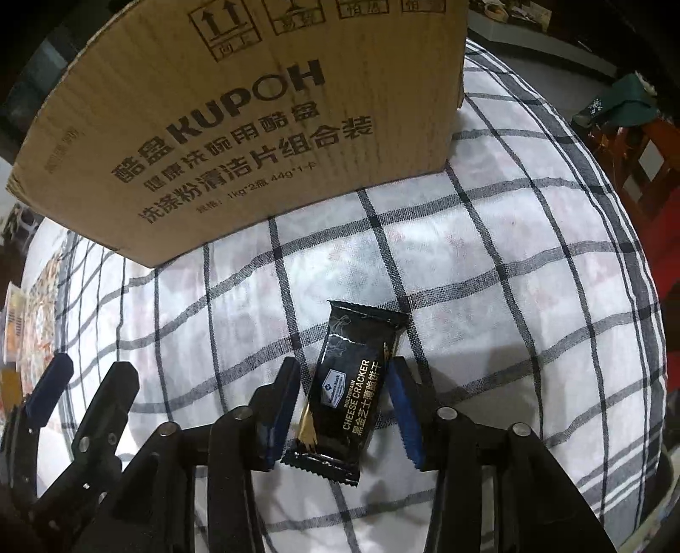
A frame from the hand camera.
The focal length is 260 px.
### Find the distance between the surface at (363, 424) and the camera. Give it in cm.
11 centimeters

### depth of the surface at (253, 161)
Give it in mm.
107 millimeters

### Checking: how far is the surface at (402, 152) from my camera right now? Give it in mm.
124 millimeters

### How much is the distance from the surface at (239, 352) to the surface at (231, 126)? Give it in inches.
5 inches

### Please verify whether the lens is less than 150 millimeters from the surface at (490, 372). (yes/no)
yes

